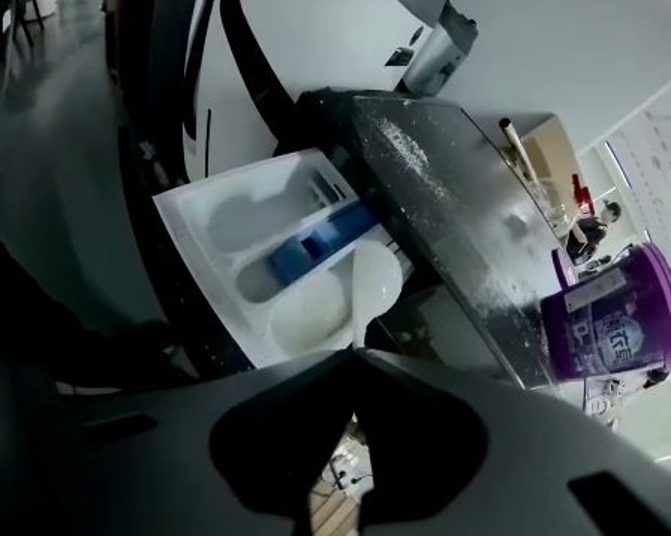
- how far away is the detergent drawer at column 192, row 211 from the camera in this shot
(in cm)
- 14.1 cm
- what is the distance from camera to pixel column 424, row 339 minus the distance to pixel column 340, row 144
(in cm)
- 2.7 cm
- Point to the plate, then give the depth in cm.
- Can't see any plate
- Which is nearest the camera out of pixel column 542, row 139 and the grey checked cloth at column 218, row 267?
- Not in this picture
